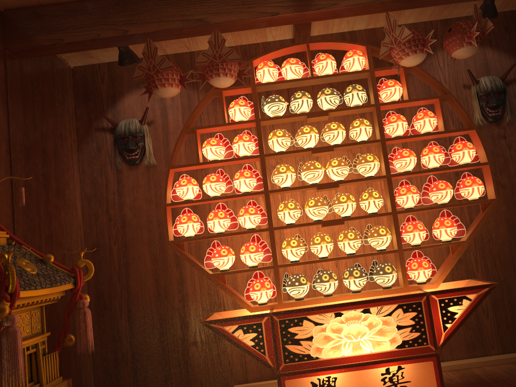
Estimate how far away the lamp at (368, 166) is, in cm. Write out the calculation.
Edge pixels: (352, 164), (380, 164)
Real span ≈ 16.5 cm
Apparent span = 380 - 352 = 28 px
Focal length ≈ 450 px
Depth = focal length * real span / apparent span = 450 * 16.5 / 28 = 265.2 cm
